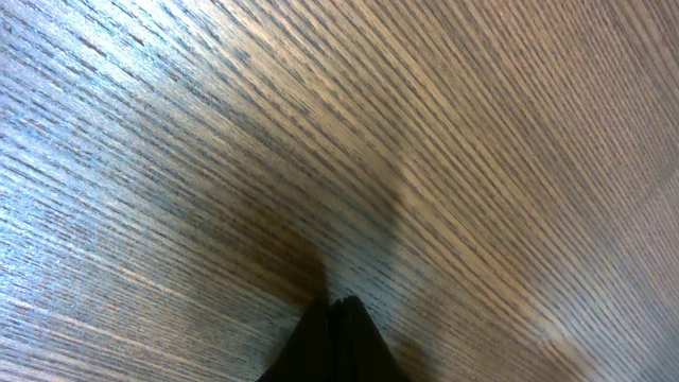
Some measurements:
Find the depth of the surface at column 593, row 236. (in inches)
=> Around 5 inches
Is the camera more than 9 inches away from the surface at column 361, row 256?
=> No
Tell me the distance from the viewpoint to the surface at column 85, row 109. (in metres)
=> Around 0.07 metres
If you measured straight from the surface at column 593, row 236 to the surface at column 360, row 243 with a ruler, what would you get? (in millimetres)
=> Around 102 millimetres
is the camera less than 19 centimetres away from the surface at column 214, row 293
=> Yes
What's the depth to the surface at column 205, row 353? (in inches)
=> Around 4 inches
